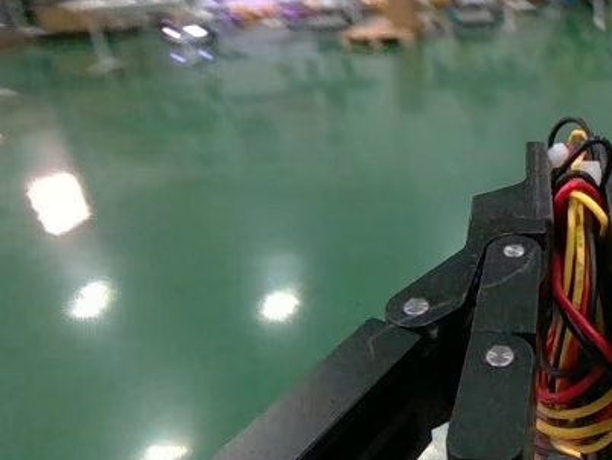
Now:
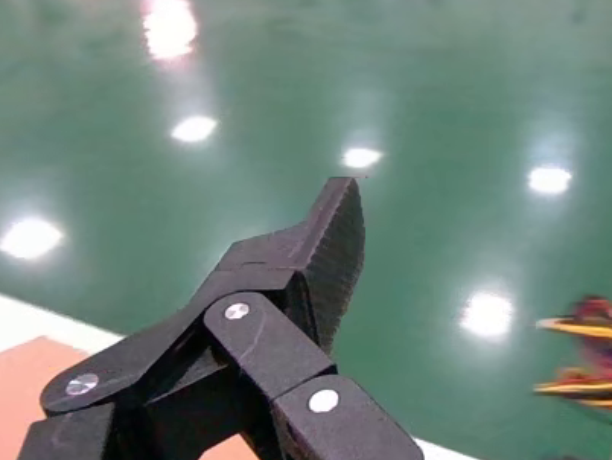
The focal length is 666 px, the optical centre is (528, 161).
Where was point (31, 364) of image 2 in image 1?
out of view
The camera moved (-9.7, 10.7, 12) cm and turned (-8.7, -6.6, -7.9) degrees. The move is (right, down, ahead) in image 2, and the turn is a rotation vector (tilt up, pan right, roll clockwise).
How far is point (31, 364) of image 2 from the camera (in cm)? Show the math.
Match in image 1: out of view, so can't triangulate
Depth by eye ~ 48.2 cm
